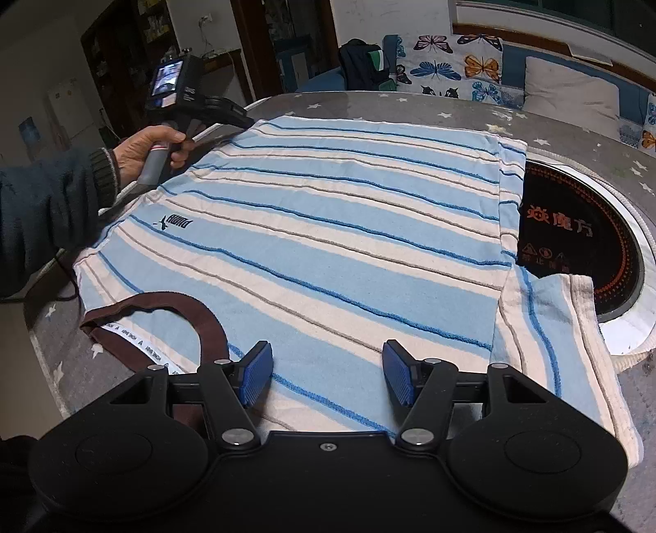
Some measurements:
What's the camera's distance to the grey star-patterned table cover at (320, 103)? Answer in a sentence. The image puts the grey star-patterned table cover at (320, 103) at a depth of 21.4 in.
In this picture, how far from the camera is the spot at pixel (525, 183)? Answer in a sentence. As far as I can tell, the spot at pixel (525, 183) is 10.6 in from the camera.
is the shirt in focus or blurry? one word Focused
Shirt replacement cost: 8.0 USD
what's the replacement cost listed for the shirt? 8.0 USD
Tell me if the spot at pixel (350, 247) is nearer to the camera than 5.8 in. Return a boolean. False
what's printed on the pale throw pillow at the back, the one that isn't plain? It has colourful butterflies on a white background.
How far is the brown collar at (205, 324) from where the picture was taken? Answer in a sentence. The z-distance from the camera to the brown collar at (205, 324) is 7.9 in.
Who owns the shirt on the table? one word Unknown
